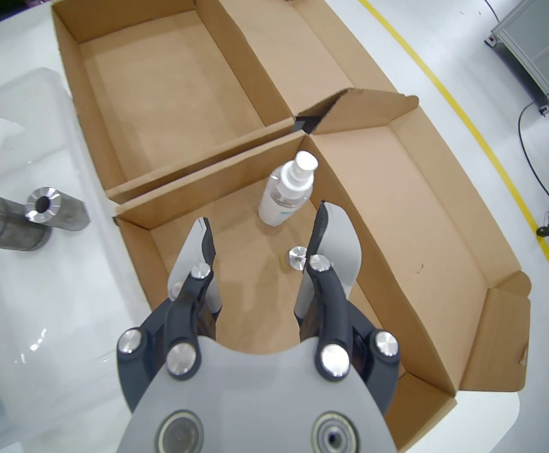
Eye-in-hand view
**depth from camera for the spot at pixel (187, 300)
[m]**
About 0.076 meters

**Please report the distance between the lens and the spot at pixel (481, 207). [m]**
About 0.301 meters

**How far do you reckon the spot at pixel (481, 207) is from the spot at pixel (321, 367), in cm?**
About 41.4 centimeters

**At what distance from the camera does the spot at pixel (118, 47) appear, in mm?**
About 298 millimeters

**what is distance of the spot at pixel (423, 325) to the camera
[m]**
About 0.194 meters

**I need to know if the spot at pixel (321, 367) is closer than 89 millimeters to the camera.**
Yep

